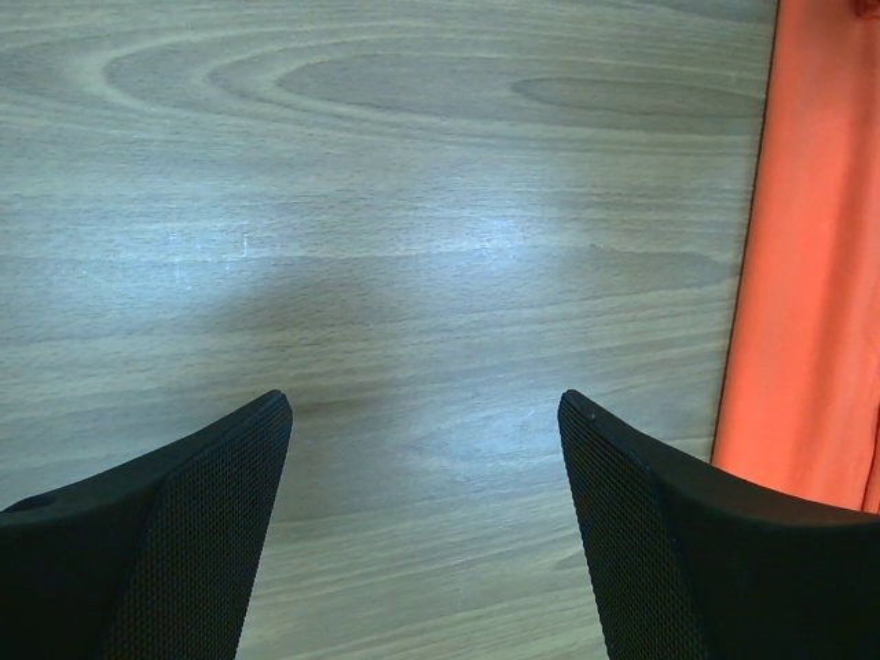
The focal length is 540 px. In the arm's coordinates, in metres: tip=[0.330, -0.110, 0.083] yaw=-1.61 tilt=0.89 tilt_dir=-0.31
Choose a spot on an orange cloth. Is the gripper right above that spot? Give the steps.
Orange cloth: at (802, 384)
Where the gripper would land: (375, 370)
Error right in the picture ≈ 0.229 m
Error up in the picture ≈ -0.017 m
Picture right, in the arm's axes = (cos(yaw), sin(yaw)) = (cos(-1.61), sin(-1.61)) = (-0.039, -0.999)
Picture up, in the arm's axes = (-sin(yaw), cos(yaw)) = (0.999, -0.039)
Move = error right × picture right + error up × picture up = 0.229 × (-0.039, -0.999) + (-0.017) × (0.999, -0.039) = (-0.026, -0.228) m
New position = tip + move = (0.330, -0.110) + (-0.026, -0.228) = (0.304, -0.338) m
Distance to move = √((-0.026)² + (-0.228)²) = 0.229 m
Lined up (within 0.02 m)? 0.229 ≥ 0.02, so no
